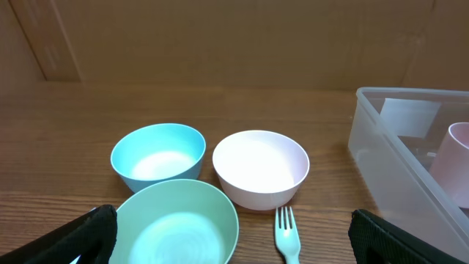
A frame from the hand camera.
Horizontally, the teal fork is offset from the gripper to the right.
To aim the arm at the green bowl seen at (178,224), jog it 62 millimeters to the left and 135 millimeters down.
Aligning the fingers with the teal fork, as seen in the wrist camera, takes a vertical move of 134 millimeters down.
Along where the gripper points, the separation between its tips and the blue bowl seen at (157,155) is 237 millimeters.
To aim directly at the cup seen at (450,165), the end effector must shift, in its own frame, down.
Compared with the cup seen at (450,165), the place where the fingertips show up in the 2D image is lower.
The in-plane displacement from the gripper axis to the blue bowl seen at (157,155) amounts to 118 millimeters to the left and 116 millimeters down.
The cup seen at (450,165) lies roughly 306 millimeters from the fingertips.
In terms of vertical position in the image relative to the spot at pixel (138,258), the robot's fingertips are further up.
